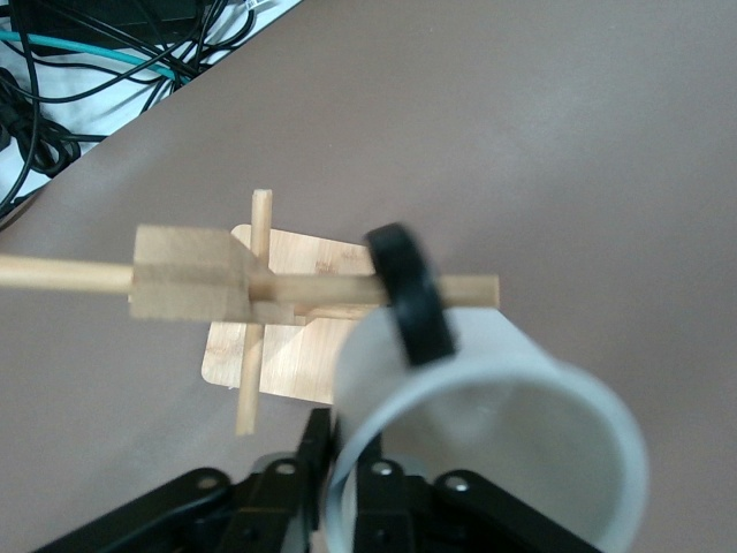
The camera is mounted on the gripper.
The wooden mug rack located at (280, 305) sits 0.15 metres from the camera.
